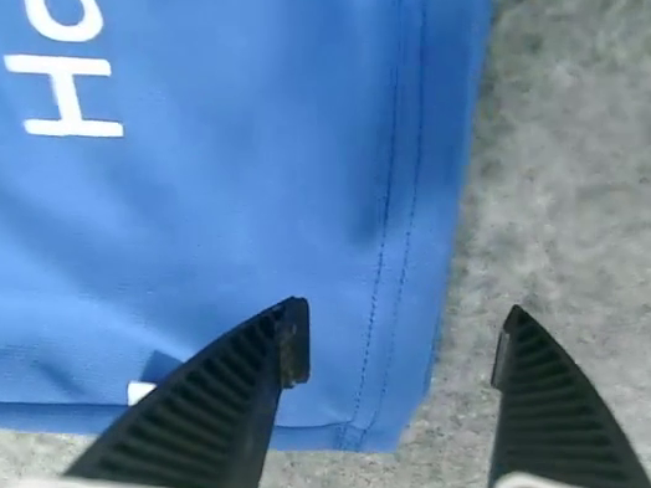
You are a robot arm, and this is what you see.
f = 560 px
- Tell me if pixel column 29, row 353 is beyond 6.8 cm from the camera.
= Yes
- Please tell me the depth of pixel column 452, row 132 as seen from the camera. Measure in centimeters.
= 12.1
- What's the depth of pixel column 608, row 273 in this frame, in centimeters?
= 14.1
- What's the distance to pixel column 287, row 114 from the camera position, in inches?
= 4.7
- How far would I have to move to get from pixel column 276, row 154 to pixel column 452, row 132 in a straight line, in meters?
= 0.040
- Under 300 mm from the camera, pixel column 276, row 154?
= Yes
